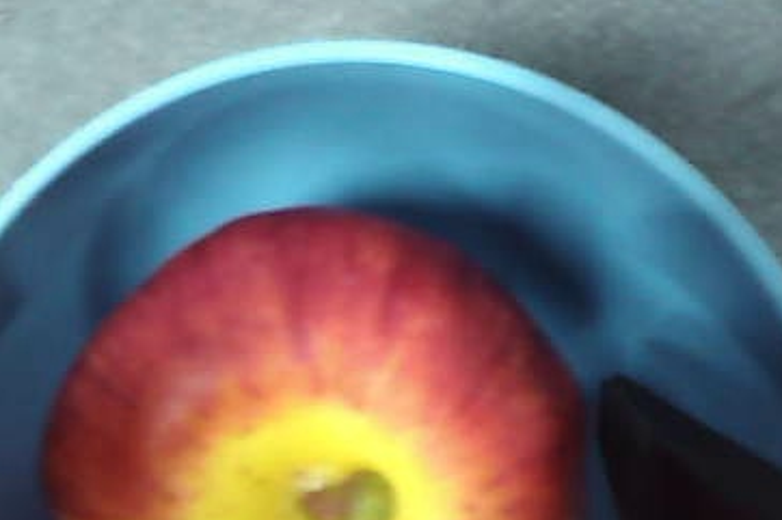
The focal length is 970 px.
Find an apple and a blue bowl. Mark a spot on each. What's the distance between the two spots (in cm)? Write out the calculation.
Apple: at (314, 441), depth ≈ 11.0 cm
Blue bowl: at (651, 283), depth ≈ 13.7 cm
Difference across the image ≈ 5.0 cm
Depth difference = 13.7 - 11.0 = 2.7 cm
Total distance = √(difference across the image² + depth difference²) = √(5.0² + 2.7²) = 5.7 cm
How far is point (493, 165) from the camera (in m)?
0.143
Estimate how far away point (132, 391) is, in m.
0.113
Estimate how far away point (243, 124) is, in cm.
14.0
